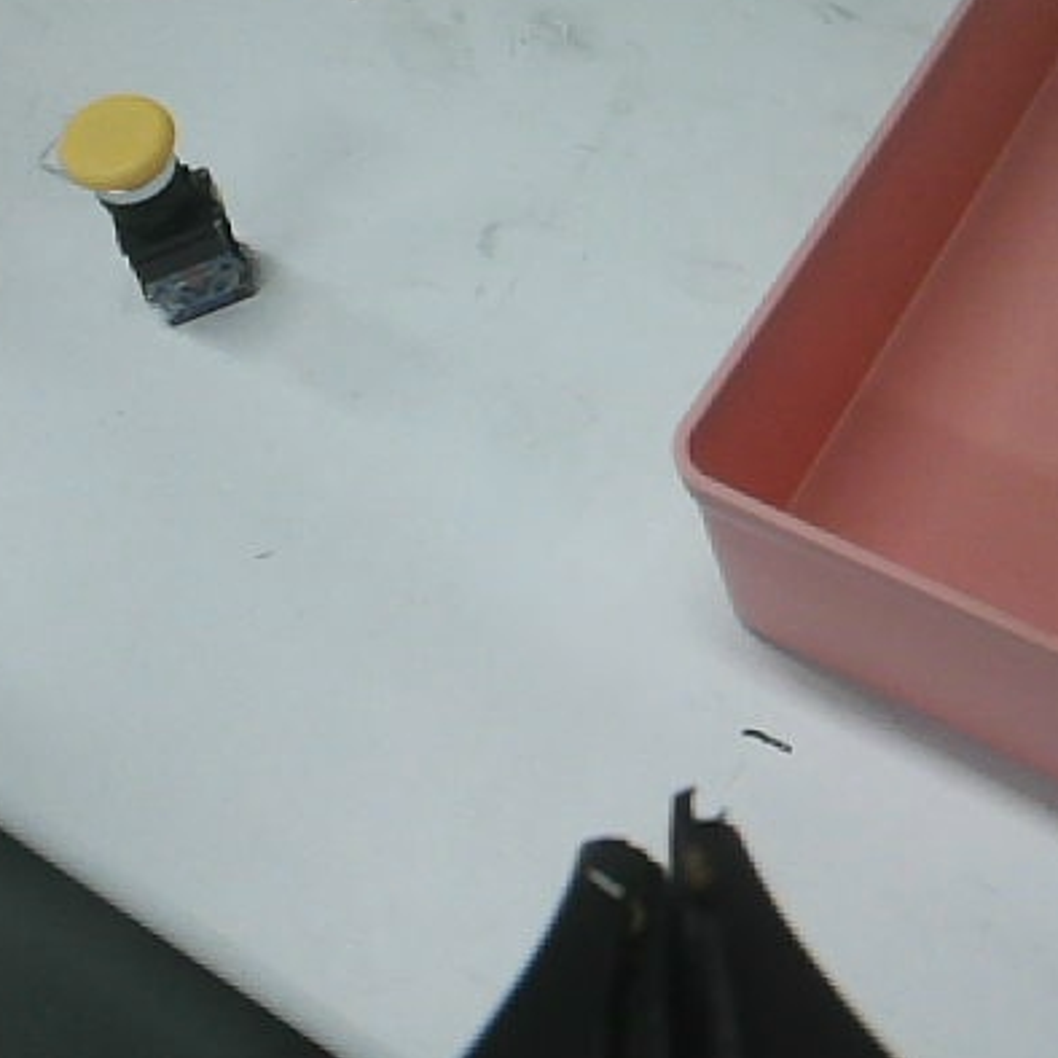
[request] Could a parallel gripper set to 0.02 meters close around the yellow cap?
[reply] No
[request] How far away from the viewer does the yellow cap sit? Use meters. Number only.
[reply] 0.422
